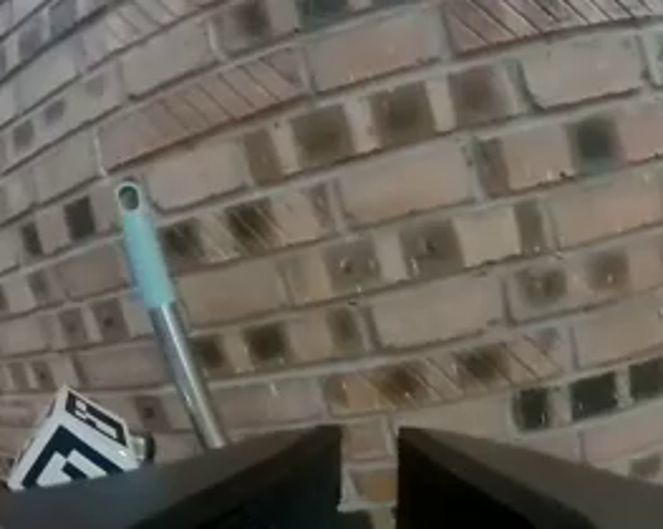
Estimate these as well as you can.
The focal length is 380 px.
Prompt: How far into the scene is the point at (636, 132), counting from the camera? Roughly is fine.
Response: approx. 257 mm

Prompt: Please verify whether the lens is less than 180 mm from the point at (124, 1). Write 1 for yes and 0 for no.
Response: 0

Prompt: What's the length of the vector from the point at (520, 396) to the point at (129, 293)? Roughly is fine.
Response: approx. 422 mm

